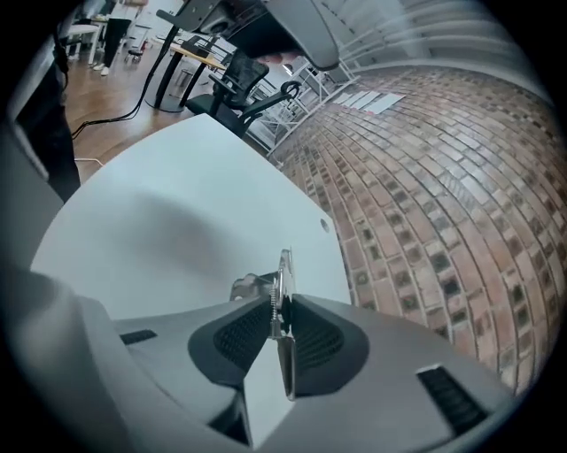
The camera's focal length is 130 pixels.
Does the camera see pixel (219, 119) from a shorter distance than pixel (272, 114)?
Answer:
Yes
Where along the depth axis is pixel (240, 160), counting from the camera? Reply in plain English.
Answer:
Pixel (240, 160) sits 11.0 inches from the camera.
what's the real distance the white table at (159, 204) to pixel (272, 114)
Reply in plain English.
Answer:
The white table at (159, 204) and pixel (272, 114) are 92.3 inches apart.
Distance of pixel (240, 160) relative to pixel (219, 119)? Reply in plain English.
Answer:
The vector from pixel (219, 119) to pixel (240, 160) has a length of 38.8 inches.
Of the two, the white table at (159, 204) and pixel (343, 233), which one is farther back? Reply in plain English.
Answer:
Between the white table at (159, 204) and pixel (343, 233), the greater distance from the camera belongs to pixel (343, 233).
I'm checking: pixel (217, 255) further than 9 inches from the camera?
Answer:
No
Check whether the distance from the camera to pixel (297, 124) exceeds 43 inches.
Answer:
Yes
